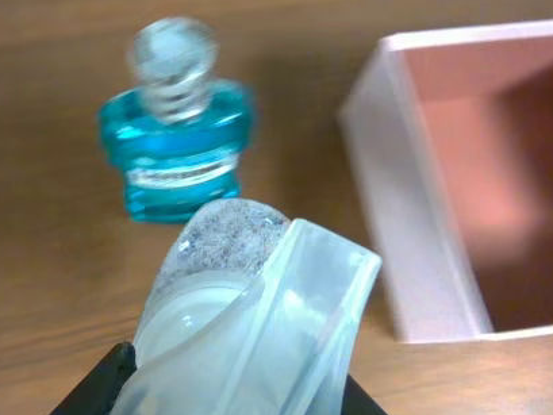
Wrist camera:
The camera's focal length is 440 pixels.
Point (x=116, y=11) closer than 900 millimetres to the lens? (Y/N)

Y

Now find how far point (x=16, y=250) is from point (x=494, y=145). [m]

0.389 metres

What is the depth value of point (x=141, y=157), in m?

0.211 metres

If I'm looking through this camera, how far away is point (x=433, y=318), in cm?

27.9 centimetres

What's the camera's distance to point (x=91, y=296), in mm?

295 millimetres

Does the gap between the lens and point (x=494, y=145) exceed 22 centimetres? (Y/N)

Y

